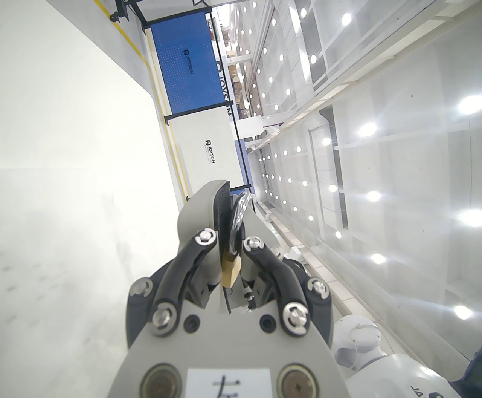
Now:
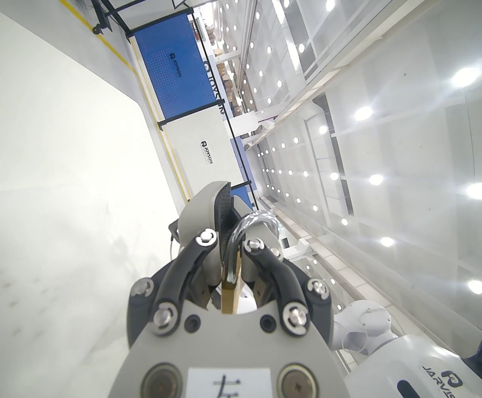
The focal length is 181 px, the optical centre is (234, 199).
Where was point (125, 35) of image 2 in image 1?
[142, 26]
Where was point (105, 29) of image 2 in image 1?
[122, 18]
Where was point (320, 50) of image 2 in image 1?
[332, 63]
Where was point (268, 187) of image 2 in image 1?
[266, 193]
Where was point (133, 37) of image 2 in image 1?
[149, 29]
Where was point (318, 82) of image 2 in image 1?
[326, 94]
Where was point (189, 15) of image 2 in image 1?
[207, 14]
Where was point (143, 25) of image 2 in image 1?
[160, 18]
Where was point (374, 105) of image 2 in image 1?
[378, 123]
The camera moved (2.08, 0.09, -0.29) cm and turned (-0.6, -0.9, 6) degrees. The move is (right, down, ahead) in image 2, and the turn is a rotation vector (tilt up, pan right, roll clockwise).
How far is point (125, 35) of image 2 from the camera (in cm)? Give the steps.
Same point in image 1: (142, 26)
Lens distortion: too large to triangulate
Depth by eye ≈ 252.2 cm
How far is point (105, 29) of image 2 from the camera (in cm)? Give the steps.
Same point in image 1: (122, 18)
Lens distortion: too large to triangulate
Depth by eye ≈ 189.3 cm
